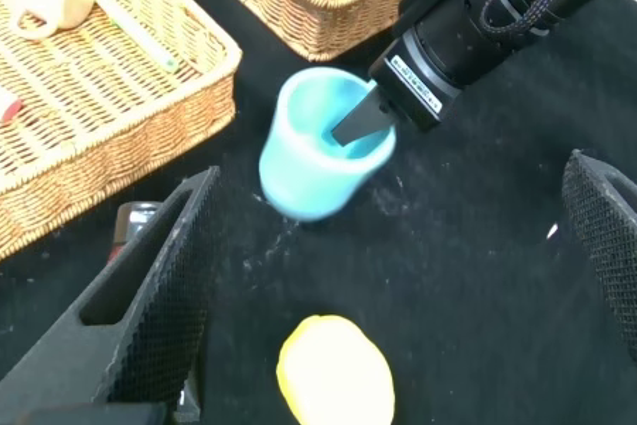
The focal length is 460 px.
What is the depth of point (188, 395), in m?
0.27
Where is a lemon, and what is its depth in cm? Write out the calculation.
Location: (336, 377)
Opposite edges: (276, 378), (392, 378)
Apparent size = 392 - 276 = 116 px
Real size ≈ 6.7 cm
Distance = focal length × real size / apparent size = 460 × 6.7 / 116 = 26.6 cm
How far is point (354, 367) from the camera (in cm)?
26.1
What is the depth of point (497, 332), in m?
0.35
